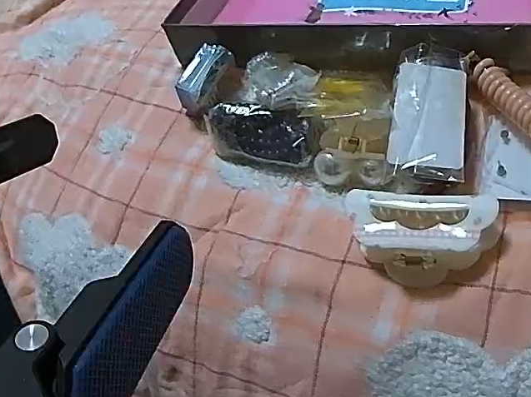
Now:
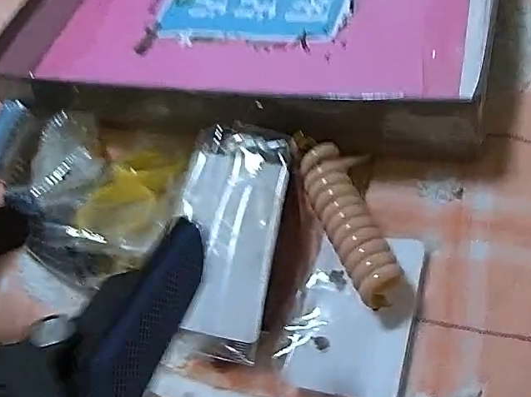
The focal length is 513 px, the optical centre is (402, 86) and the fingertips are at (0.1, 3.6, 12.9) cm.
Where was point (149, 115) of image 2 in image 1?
[338, 52]
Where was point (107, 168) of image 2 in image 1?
[321, 80]
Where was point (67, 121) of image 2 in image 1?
[268, 58]
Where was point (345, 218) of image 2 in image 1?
[511, 93]
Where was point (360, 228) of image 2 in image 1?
[522, 96]
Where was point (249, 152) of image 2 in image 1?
[440, 62]
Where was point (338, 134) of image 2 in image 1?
[492, 54]
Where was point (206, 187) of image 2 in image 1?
[418, 80]
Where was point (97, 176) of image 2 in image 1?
[316, 84]
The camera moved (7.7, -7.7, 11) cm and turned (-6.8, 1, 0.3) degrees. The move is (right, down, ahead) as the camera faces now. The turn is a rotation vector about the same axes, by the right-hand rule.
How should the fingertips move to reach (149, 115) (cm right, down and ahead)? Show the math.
Same point in image 1: (338, 52)
Lens distortion: too large to triangulate
Depth by eye ≈ 22.3 cm
Right of the camera ≈ -12.0 cm
Down from the camera ≈ 1.4 cm
Offset = (right, down, depth) - fingertips = (-12.0, 1.4, 22.3) - (0.1, 3.6, 12.9) = (-12.1, -2.2, 9.4) cm
Between the fingers? no
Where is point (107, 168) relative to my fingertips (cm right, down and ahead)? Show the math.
Same point in image 1: (321, 80)
Lens distortion: too large to triangulate
Depth by eye ≈ 19.9 cm
Right of the camera ≈ -13.1 cm
Down from the camera ≈ 3.6 cm
Offset = (right, down, depth) - fingertips = (-13.1, 3.6, 19.9) - (0.1, 3.6, 12.9) = (-13.2, 0.0, 7.0) cm
Between the fingers? no
